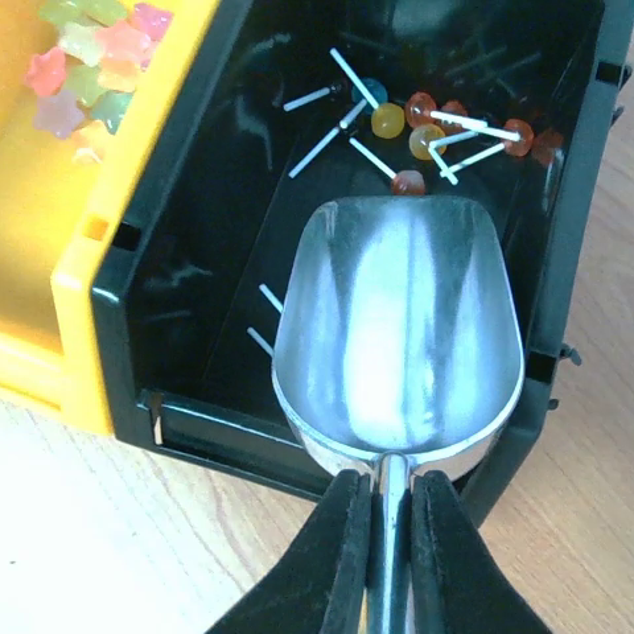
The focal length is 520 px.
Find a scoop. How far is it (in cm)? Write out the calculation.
Location: (398, 363)
Endpoints: (287, 414), (507, 414)
Span in pixels = 507 - 287 = 220 px
Real span ≈ 4.6 cm
Distance from the camera = focal length × real span / span in pixels = 520 × 4.6 / 220 = 10.9 cm
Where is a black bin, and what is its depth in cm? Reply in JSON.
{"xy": [217, 217], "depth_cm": 17.4}
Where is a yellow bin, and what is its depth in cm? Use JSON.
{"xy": [42, 214], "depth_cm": 21.8}
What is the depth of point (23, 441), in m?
0.199
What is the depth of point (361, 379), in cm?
11.0
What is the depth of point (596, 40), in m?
0.153
